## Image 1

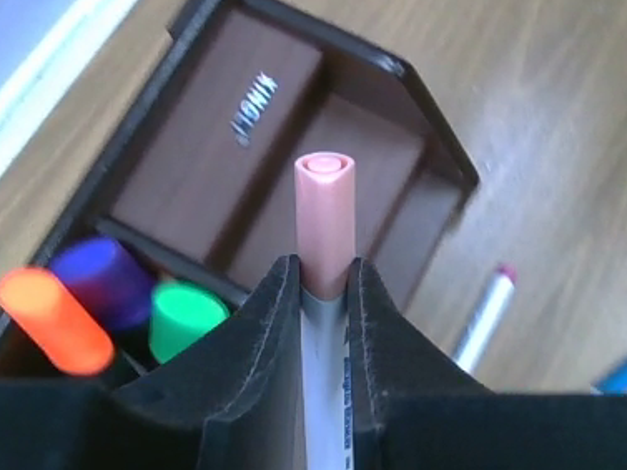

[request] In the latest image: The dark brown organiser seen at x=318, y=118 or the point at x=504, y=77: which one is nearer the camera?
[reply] dark brown organiser seen at x=318, y=118
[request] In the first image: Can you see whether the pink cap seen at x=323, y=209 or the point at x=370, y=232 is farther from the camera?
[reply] point at x=370, y=232
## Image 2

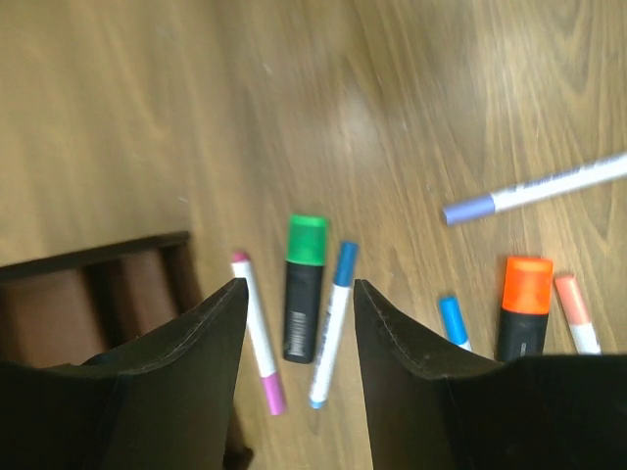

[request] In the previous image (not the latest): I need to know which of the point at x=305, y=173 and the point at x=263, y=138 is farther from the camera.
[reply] point at x=263, y=138
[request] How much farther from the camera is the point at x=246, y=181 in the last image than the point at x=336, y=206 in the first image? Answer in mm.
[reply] 143
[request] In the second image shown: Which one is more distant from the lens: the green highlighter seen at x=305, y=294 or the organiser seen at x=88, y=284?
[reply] green highlighter
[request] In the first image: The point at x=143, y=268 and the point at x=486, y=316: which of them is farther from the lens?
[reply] point at x=486, y=316
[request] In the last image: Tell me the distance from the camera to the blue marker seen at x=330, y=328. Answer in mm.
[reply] 268
